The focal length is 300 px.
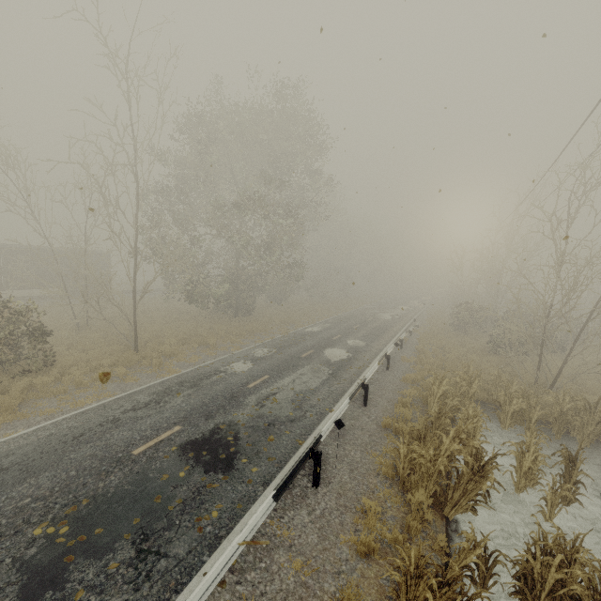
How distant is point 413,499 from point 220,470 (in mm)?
4555

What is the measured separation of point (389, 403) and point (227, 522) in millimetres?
8136

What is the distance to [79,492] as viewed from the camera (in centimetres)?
644

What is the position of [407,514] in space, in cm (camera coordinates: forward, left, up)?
(681, -242, -484)

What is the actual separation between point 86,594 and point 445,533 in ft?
21.0

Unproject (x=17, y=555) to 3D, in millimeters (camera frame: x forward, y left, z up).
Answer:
(5055, 4762, -4289)

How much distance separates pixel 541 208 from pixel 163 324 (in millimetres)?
24147

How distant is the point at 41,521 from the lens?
5.70 metres

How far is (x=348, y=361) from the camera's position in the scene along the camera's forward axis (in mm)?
16844

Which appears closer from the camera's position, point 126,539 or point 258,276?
point 126,539

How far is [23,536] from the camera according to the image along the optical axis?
5383mm

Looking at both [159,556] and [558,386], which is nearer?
[159,556]

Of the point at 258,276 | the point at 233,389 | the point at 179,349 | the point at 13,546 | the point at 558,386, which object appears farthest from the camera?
the point at 258,276

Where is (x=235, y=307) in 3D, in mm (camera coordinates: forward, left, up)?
(26688, 5796, -625)

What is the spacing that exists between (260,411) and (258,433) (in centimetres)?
128

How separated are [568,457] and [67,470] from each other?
12.1 metres

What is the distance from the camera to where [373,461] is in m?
8.57

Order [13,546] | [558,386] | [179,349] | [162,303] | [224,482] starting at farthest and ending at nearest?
[162,303] → [179,349] → [558,386] → [224,482] → [13,546]

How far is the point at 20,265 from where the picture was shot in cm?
1773

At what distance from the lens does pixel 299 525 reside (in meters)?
6.32

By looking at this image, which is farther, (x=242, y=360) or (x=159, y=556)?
(x=242, y=360)

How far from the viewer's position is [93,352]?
1590 centimetres

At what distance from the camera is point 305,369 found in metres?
14.9
